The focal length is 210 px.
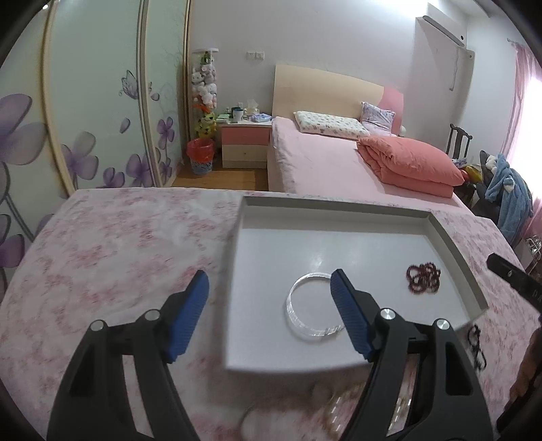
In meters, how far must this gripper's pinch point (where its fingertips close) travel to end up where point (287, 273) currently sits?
0.097

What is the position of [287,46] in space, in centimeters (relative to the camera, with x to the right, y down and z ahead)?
(16.8, -168.9, 148.4)

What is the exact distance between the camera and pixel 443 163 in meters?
0.972

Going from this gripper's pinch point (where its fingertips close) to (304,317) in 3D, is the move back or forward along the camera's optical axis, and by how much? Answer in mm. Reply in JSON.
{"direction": "forward", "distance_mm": 53}

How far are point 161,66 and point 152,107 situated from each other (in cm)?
36.1

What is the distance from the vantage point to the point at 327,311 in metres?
0.189

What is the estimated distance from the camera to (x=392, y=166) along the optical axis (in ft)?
3.305

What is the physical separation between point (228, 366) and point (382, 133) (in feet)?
7.315

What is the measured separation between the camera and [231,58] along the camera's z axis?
5.065ft

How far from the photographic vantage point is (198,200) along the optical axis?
1.032ft

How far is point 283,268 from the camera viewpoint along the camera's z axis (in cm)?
22.9

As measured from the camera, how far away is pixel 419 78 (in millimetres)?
1550

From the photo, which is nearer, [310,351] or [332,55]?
[310,351]

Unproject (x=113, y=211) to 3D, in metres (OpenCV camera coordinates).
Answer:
(-0.263, -0.016, 0.277)

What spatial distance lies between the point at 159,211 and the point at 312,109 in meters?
2.008

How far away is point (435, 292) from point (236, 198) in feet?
1.077

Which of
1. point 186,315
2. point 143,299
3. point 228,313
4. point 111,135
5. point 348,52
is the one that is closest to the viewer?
point 186,315

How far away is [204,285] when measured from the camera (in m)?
0.106

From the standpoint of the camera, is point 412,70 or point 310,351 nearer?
point 310,351

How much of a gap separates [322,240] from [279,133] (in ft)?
4.831

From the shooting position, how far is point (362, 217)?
0.291 metres

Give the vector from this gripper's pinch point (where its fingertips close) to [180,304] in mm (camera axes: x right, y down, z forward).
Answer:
(-39, 1, -51)

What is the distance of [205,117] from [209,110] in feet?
0.242

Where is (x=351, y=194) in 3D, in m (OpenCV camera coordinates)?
(0.403, -0.133, 0.973)

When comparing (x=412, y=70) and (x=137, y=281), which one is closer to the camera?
(x=137, y=281)

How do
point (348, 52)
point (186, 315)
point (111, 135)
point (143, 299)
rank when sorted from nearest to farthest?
point (186, 315), point (143, 299), point (111, 135), point (348, 52)

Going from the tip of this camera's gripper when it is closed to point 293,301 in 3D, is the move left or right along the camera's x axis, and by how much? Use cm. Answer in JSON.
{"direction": "right", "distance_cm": 2.3}
